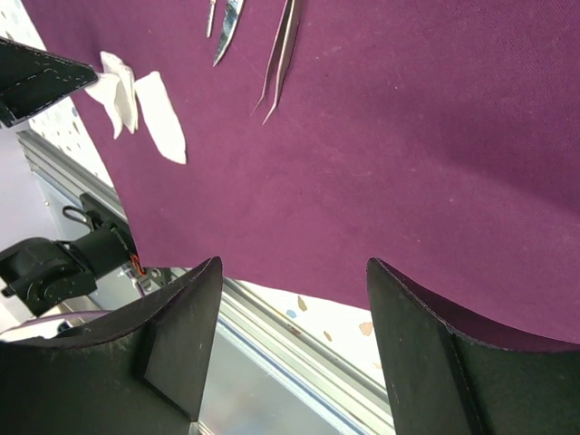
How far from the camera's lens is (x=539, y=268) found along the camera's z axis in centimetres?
18.3

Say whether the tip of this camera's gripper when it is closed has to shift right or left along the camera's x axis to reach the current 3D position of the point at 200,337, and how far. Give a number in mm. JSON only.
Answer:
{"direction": "left", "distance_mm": 30}

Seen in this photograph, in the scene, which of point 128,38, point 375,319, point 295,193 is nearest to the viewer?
point 375,319

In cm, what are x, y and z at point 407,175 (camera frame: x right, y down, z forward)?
(6.3, -2.7, 20.4)

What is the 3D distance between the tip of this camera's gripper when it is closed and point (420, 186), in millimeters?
97

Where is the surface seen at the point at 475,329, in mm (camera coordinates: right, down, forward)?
(38, 23, 75)

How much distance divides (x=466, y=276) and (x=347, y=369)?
176mm

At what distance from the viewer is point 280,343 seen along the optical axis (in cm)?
39.8

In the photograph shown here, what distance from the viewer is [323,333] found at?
0.336 meters

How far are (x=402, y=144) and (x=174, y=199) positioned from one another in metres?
0.267

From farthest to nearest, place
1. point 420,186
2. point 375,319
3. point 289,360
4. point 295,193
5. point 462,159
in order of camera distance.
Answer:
point 289,360, point 295,193, point 420,186, point 462,159, point 375,319

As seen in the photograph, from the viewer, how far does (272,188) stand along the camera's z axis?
28.0cm

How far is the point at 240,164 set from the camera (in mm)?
289

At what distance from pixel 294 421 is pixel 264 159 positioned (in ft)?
1.212

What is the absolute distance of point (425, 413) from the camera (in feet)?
0.271

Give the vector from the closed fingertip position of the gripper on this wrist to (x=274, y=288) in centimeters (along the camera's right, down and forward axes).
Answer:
(-2.1, 4.5, 19.6)

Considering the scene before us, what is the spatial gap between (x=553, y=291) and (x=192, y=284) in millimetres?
183

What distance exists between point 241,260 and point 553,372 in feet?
1.066

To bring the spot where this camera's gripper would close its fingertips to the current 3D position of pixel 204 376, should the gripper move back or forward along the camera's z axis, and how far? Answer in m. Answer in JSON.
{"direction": "back", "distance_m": 0.031}

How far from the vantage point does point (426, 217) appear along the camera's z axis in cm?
20.9

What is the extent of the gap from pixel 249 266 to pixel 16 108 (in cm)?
23.8

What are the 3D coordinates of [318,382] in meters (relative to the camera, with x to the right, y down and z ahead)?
(0.023, 0.173, 0.385)

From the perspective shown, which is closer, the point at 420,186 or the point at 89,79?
the point at 420,186

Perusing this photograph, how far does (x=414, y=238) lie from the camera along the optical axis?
221 mm

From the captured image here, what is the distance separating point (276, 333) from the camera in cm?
38.8

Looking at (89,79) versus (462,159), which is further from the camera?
(89,79)

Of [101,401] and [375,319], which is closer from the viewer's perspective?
[101,401]
